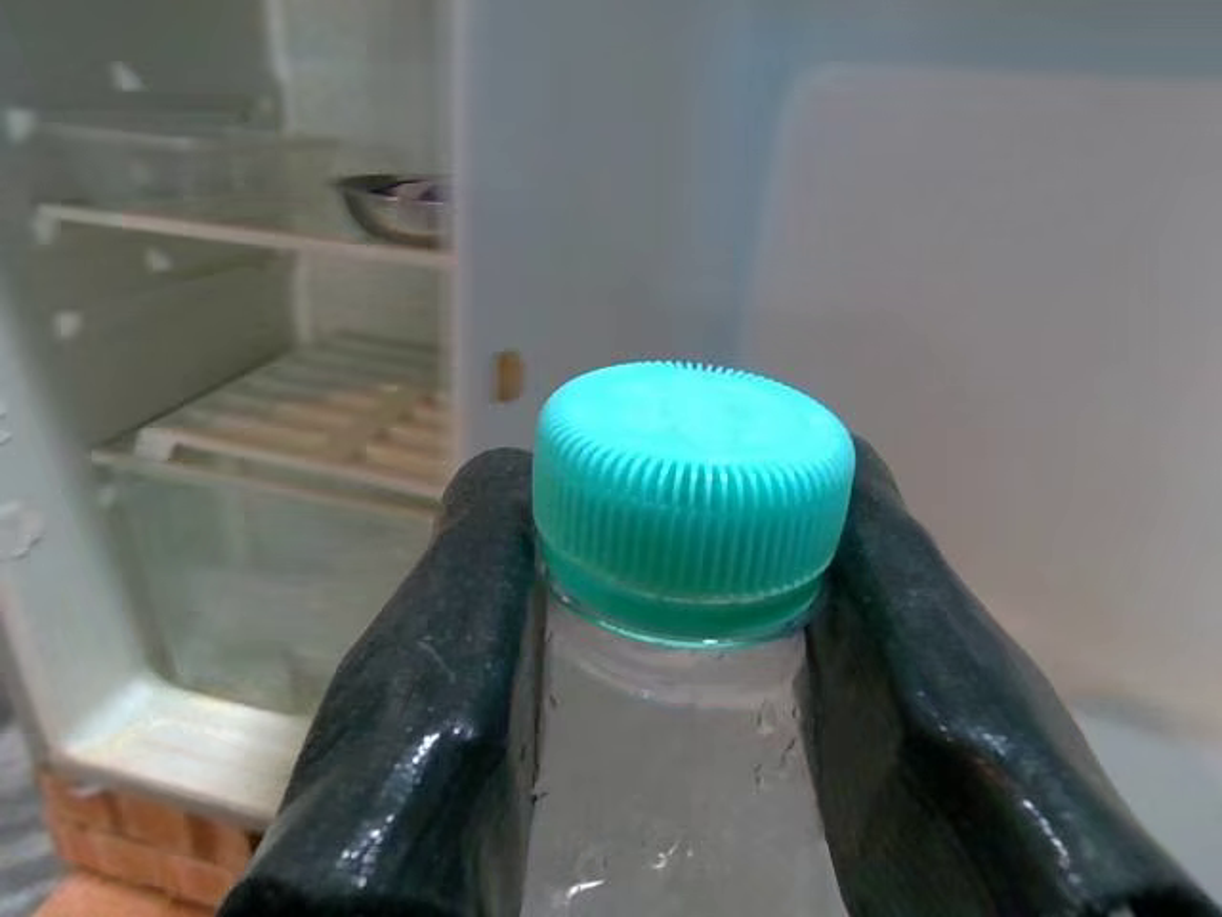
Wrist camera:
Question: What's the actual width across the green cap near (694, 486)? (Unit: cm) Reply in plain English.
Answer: The green cap near (694, 486) has a width of 2.8 centimetres.

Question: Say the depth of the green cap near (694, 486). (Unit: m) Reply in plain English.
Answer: The green cap near (694, 486) appears at a camera distance of 0.062 metres.

